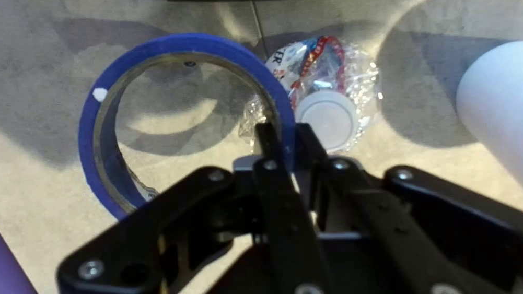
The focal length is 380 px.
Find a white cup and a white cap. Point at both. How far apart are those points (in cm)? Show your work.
White cup: at (504, 96), depth ≈ 18.1 cm
White cap: at (327, 119), depth ≈ 17.7 cm
Difference in the image plane ≈ 8.5 cm
Depth difference = 18.1 - 17.7 = 0.4 cm
Distance = √(difference in the image plane² + depth difference²) = √(8.5² + 0.4²) = 8.5 cm
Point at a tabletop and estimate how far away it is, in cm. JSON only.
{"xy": [34, 210], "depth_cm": 27.0}
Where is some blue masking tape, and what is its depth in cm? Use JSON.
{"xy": [191, 44], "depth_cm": 15.7}
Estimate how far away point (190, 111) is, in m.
0.236
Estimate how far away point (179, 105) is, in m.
0.235
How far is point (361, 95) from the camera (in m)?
0.198
